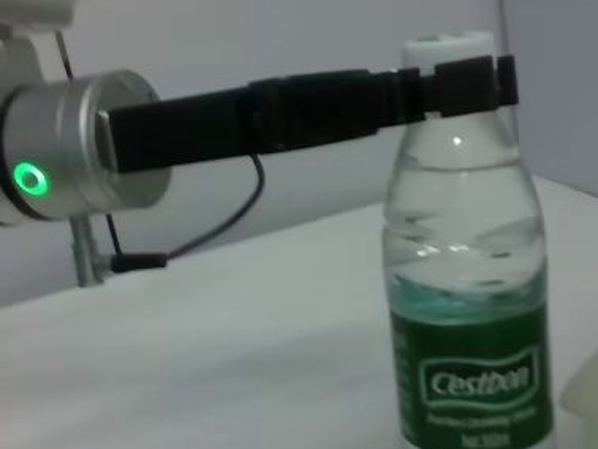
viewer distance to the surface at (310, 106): 12.1 inches
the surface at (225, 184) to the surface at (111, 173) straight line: 17.8 inches
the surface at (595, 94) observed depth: 27.7 inches
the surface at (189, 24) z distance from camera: 29.2 inches
